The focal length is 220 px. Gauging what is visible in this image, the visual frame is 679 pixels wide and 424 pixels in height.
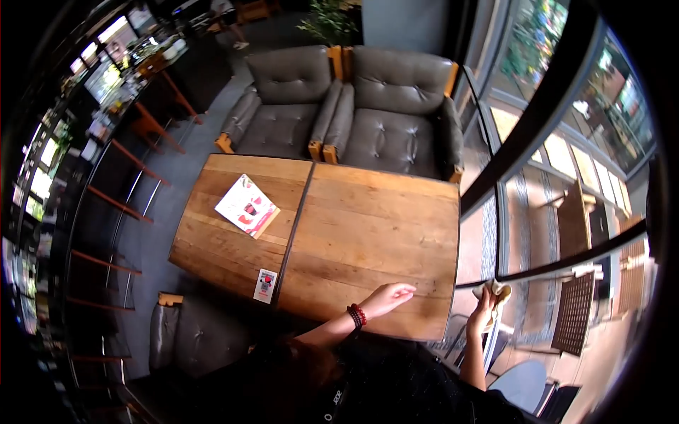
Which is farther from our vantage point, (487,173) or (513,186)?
(513,186)

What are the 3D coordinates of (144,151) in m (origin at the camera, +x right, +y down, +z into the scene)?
(-2.417, -0.747, 1.966)

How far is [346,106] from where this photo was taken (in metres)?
1.166

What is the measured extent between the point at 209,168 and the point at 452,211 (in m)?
1.123

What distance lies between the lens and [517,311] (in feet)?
3.961

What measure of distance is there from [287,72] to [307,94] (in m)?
0.199

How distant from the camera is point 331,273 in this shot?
720 mm

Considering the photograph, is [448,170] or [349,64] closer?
[448,170]

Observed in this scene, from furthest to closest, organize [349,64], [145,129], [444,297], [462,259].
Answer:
[145,129]
[462,259]
[349,64]
[444,297]

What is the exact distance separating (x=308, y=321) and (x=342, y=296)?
0.151 metres

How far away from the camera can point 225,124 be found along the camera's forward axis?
1.204m

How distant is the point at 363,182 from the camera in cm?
84.0

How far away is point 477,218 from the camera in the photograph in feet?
4.941

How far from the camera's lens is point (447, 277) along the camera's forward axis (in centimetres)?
66.8

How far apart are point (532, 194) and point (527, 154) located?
1.830 meters

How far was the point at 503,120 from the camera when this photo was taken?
49.02 inches

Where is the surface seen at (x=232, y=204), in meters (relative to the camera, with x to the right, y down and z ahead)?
(-0.324, -0.016, 0.664)

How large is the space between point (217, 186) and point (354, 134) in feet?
2.714

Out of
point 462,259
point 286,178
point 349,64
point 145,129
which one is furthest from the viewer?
point 145,129

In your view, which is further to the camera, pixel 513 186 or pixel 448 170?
pixel 513 186

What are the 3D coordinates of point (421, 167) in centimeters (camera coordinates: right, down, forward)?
(50.0, -22.9, 111.1)

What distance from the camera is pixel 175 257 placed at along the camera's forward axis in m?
0.830

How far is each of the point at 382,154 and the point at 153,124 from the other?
2.310m
